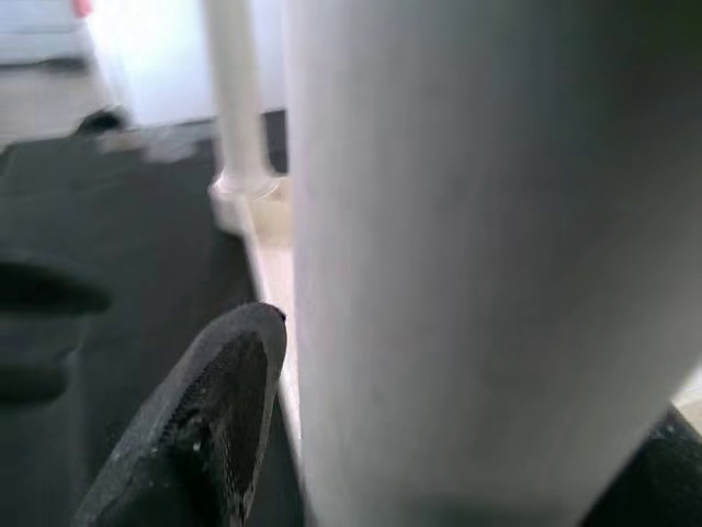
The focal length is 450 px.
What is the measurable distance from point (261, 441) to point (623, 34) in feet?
0.255

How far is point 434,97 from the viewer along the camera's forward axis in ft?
0.161

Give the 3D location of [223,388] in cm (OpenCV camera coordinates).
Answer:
(-1.9, 1.9, 6.7)

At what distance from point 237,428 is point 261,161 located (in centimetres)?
31.4

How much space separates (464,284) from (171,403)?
1.74 inches

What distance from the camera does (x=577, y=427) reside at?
0.197 feet

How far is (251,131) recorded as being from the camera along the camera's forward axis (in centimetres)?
34.6

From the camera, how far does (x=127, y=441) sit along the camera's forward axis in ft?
0.201

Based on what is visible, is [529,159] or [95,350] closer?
[529,159]

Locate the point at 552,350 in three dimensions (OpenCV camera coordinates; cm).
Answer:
(2.5, 1.1, 5.5)

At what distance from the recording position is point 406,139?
53 mm

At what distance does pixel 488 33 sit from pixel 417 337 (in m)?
0.037

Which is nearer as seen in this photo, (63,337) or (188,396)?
(188,396)

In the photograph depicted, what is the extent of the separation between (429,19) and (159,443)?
0.061 meters

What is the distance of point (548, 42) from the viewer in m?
0.042

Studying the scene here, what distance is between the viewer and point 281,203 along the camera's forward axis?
362 mm

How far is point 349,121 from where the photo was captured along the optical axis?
0.057 m

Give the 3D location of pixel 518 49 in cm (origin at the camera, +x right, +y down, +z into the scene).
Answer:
(1.6, -2.1, 4.4)

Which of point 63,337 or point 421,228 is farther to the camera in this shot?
point 63,337

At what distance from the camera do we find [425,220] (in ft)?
0.178

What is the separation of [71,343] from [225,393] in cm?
26.5
